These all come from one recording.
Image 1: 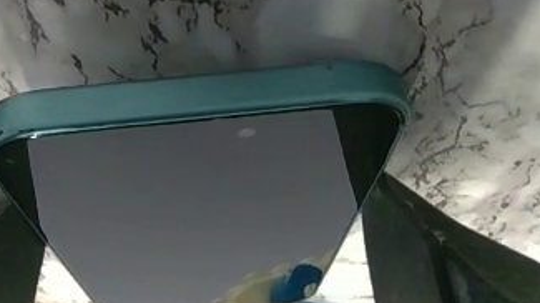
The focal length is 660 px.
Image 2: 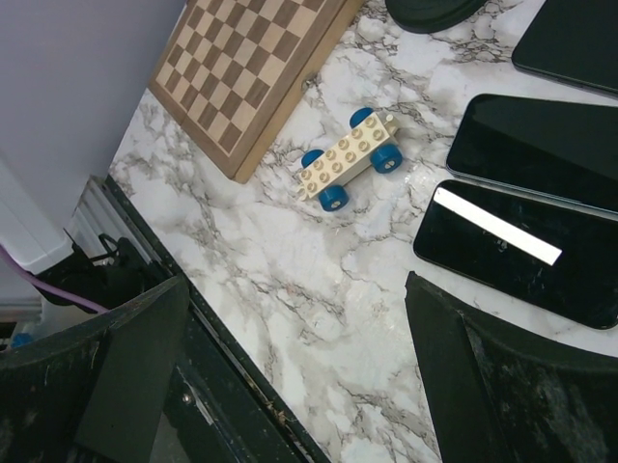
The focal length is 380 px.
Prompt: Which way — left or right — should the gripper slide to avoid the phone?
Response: left

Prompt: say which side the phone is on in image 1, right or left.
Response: left

